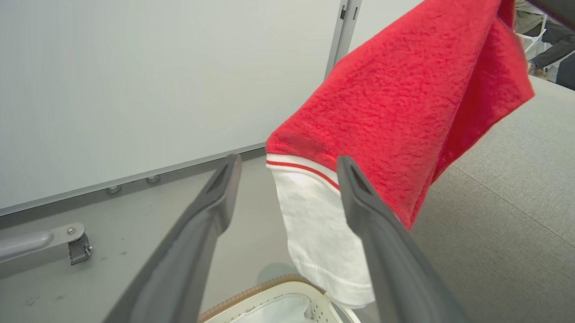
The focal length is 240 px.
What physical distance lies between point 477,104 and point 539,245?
29.9 cm

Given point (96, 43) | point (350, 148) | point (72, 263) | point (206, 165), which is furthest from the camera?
point (206, 165)

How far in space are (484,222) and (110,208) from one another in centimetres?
81.5

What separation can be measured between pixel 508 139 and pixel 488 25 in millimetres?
388

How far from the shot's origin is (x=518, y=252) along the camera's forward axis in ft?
1.108

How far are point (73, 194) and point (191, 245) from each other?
2.268 ft

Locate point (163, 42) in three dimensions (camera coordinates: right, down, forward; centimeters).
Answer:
(-25.5, -24.7, 46.5)

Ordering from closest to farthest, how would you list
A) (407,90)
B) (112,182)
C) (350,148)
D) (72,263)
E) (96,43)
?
(407,90)
(350,148)
(96,43)
(72,263)
(112,182)

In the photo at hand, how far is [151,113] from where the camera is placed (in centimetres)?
53.9

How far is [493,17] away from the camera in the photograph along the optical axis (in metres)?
0.153

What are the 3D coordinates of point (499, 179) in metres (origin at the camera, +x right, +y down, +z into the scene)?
(0.336, 0.029, 0.371)

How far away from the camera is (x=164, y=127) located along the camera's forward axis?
0.575 m

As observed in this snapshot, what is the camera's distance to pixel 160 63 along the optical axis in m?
0.486

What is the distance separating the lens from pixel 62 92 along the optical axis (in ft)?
1.377

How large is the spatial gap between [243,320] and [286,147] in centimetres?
32.3

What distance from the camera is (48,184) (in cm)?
50.1

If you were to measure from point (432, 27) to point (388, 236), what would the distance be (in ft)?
0.578

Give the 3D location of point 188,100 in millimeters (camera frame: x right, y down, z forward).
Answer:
(-243, -152, 569)

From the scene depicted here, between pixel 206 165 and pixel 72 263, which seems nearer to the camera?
pixel 72 263

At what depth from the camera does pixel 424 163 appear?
7.17 inches

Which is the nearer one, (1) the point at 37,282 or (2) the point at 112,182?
(1) the point at 37,282

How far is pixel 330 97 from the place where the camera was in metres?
0.200

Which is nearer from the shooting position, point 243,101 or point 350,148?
point 350,148
